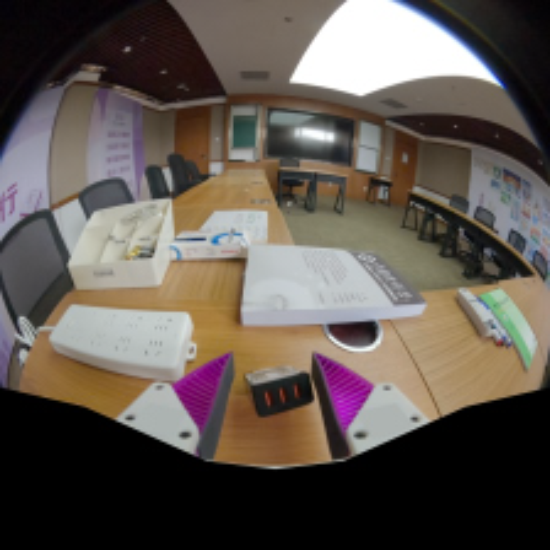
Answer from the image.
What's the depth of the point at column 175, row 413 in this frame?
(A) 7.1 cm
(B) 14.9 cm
A
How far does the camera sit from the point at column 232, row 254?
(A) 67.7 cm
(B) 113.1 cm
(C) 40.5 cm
C
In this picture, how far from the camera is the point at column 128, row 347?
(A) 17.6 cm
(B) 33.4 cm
A
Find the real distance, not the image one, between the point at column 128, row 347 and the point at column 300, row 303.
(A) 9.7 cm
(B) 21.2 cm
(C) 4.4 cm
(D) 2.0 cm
B
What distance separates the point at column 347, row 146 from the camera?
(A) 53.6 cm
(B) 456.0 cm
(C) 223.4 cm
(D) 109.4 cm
B
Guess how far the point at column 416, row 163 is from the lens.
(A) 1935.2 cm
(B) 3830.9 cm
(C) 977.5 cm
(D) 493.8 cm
D
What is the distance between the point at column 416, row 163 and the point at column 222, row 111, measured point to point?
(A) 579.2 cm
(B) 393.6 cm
A
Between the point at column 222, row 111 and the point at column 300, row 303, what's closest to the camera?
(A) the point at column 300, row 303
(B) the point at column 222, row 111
A
